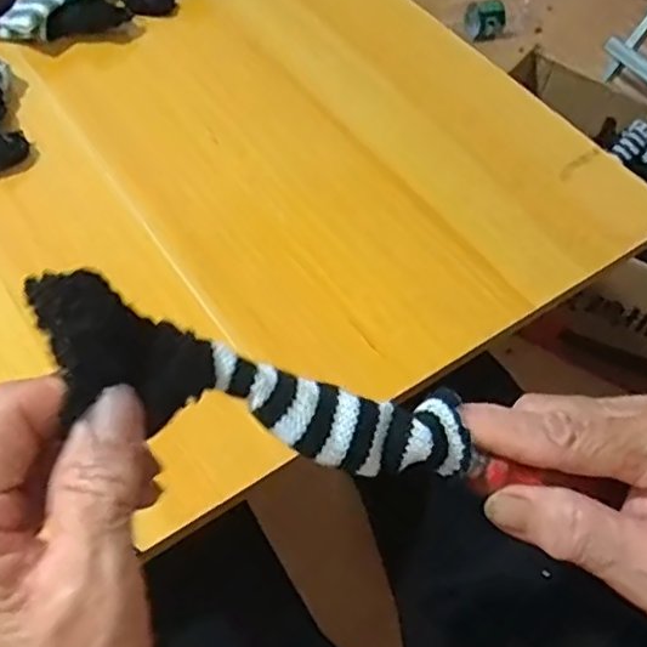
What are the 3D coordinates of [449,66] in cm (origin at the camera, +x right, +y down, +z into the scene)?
(9.3, -19.1, 54.4)

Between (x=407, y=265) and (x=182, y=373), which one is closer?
(x=182, y=373)

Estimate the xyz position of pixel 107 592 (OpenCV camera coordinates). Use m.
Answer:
(-0.053, 0.066, 0.181)

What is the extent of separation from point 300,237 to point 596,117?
796mm

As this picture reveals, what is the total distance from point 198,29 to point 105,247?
21.1 cm

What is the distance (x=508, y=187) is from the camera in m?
0.481

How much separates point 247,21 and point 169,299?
265mm

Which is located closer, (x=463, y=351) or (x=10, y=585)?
(x=10, y=585)

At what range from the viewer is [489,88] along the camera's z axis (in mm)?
531

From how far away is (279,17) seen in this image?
0.567 meters

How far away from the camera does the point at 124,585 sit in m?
0.184

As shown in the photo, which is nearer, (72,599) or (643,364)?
(72,599)

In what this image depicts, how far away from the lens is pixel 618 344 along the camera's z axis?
0.932 m

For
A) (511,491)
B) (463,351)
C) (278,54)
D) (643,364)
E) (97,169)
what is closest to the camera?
(511,491)

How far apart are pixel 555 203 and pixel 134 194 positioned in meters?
0.269

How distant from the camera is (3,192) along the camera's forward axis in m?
0.448

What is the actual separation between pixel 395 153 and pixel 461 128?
0.168 feet

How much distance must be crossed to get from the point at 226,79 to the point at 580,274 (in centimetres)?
27.3

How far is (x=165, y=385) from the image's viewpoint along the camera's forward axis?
22.0 cm

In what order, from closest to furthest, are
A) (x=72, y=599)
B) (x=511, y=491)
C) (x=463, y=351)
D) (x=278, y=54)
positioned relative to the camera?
1. (x=72, y=599)
2. (x=511, y=491)
3. (x=463, y=351)
4. (x=278, y=54)

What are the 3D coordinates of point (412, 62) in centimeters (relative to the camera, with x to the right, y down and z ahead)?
(6.6, -19.5, 54.8)

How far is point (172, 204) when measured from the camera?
451 mm

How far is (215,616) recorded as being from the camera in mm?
386
